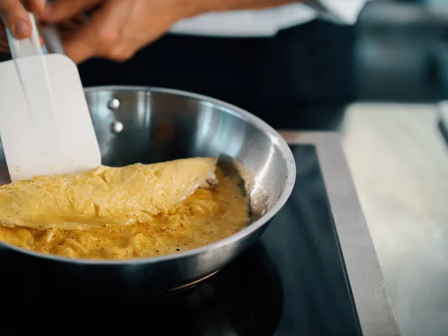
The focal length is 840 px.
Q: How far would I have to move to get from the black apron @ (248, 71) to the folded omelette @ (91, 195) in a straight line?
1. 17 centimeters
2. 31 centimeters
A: 2. 31 centimeters
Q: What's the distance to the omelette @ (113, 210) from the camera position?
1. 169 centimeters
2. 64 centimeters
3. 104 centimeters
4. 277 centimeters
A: 2. 64 centimeters
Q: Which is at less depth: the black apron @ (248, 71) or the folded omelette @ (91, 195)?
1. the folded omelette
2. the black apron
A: 1. the folded omelette
